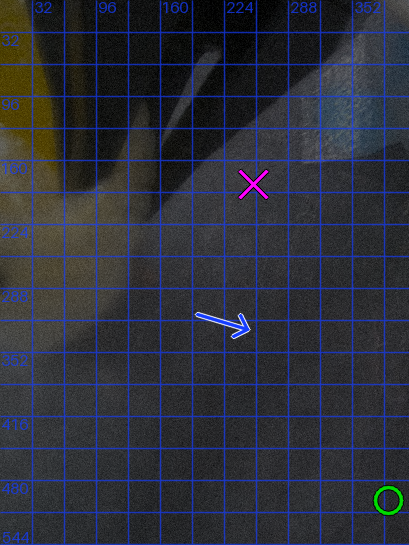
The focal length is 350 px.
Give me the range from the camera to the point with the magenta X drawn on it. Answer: about 30 centimeters
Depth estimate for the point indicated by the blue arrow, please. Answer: about 27 centimeters
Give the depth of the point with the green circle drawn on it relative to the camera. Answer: about 26 centimeters
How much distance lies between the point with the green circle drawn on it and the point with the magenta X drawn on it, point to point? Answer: about 25 centimeters
